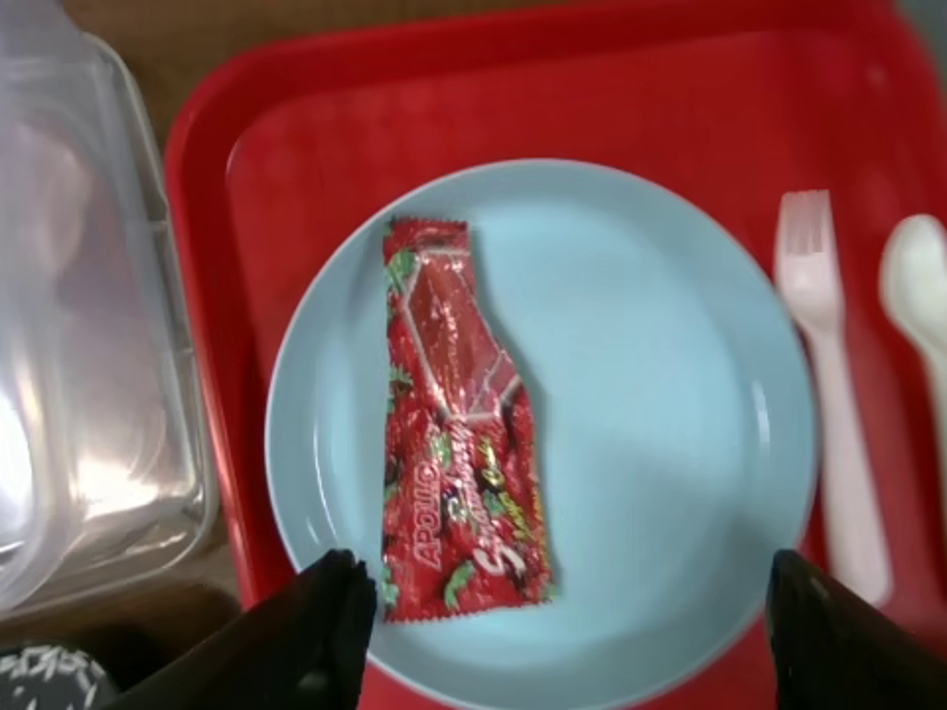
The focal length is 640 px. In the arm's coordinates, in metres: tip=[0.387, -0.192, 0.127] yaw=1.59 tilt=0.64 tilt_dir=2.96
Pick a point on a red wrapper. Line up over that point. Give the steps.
Red wrapper: pixel (464, 529)
Where the gripper would land: (514, 518)
Offset right in the image ≈ -0.016 m
Offset up in the image ≈ -0.003 m
Image right, in the arm's axes = (cos(yaw), sin(yaw)) = (cos(1.59), sin(1.59)) = (-0.019, 1.000)
Image up, in the arm's axes = (-sin(yaw), cos(yaw)) = (-1.000, -0.019)
Move = offset right × image right + offset up × image up = -0.016 × (-0.019, 1.000) + (-0.003) × (-1.000, -0.019) = (0.003, -0.016) m
New position = tip + move = (0.387, -0.192) + (0.003, -0.016) = (0.390, -0.208) m
Distance to move = √(0.003² + (-0.016)²) = 0.016 m
Already lined up (within 0.02 m)? 0.016 < 0.02, so yes
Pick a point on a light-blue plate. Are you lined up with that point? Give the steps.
Light-blue plate: pixel (632, 306)
Where the gripper would land: (514, 518)
Offset right in the image ≈ 0.043 m
Offset up in the image ≈ 0.077 m
Image right, in the arm's axes = (cos(yaw), sin(yaw)) = (cos(1.59), sin(1.59)) = (-0.019, 1.000)
Image up, in the arm's axes = (-sin(yaw), cos(yaw)) = (-1.000, -0.019)
Move = offset right × image right + offset up × image up = 0.043 × (-0.019, 1.000) + 0.077 × (-1.000, -0.019) = (-0.078, 0.042) m
New position = tip + move = (0.387, -0.192) + (-0.078, 0.042) = (0.309, -0.150) m
Distance to move = √((-0.078)² + 0.042²) = 0.089 m
Lined up (within 0.02 m)? 0.089 ≥ 0.02, so no
